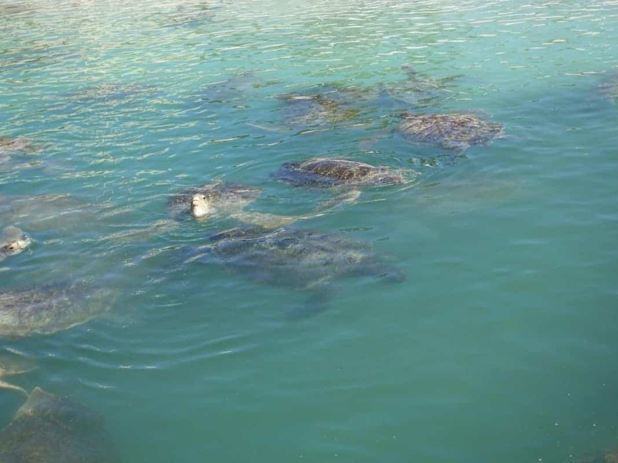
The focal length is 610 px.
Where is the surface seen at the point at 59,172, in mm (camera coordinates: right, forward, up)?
(-4938, 12076, 1166)

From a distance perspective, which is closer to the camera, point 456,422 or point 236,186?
point 456,422

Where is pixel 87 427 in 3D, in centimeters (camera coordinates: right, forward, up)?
(-198, 544, -175)

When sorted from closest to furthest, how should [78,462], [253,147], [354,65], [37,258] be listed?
[78,462] < [37,258] < [253,147] < [354,65]

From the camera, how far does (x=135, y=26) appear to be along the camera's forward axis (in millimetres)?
29128

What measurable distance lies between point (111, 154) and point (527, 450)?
1047cm

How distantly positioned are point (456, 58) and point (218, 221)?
11.8 metres

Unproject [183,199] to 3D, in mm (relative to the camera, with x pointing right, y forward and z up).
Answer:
(-2073, 10099, 533)

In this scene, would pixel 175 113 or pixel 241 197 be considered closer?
pixel 241 197

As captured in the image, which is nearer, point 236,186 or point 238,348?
point 238,348

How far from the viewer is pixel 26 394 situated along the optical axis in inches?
236

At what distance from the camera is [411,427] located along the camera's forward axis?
5169 mm

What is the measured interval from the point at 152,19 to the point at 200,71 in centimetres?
1370

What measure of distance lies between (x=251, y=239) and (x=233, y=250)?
301mm

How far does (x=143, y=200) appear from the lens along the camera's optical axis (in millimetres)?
10438

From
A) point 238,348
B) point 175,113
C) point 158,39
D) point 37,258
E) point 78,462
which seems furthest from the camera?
point 158,39

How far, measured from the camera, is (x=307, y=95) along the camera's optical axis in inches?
613

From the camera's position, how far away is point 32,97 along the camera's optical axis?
1783cm

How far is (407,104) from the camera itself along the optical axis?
46.4ft

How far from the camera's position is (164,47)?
2389 centimetres

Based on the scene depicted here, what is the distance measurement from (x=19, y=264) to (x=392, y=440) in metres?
6.11

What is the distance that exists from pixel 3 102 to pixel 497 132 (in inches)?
550

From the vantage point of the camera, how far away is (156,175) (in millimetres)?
11571
